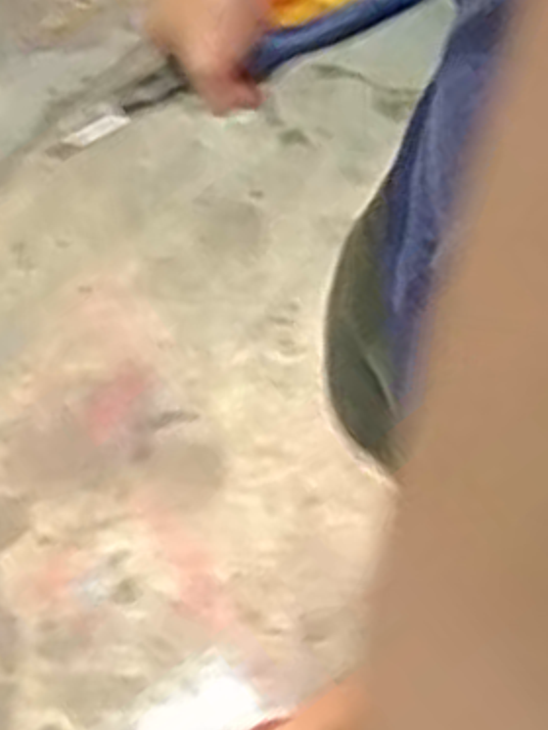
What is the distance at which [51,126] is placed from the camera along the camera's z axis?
169.6 centimetres

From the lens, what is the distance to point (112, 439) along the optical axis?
1.531 meters

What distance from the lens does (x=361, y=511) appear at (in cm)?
147.7

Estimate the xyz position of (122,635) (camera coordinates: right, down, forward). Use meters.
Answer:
(-0.157, 0.277, 1.442)

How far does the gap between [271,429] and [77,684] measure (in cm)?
33.8

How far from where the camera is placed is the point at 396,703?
133.6 centimetres

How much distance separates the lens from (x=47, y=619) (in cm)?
145.1

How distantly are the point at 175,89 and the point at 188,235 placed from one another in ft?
2.899

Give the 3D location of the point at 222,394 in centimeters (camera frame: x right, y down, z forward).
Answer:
(-5.9, 3.2, 155.6)

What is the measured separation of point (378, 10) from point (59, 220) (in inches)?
37.54

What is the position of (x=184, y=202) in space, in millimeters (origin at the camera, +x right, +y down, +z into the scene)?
(-107, -196, 1645)

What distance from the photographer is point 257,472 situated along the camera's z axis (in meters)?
1.512

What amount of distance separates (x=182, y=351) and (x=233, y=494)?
18.4cm

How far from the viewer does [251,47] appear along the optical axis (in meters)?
0.720

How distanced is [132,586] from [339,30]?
2.814 ft

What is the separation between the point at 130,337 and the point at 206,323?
0.090 m

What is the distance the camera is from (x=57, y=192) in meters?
1.644

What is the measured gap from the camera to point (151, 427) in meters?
1.539
